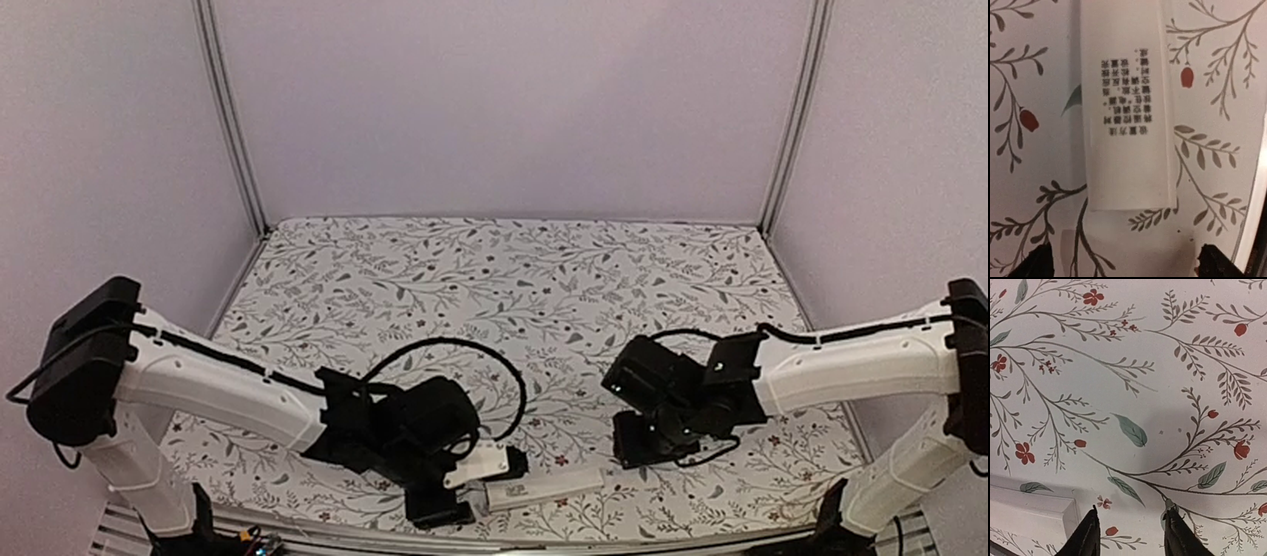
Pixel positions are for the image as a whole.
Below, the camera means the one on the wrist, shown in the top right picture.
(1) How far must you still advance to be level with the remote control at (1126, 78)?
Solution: Still 1.5 centimeters.
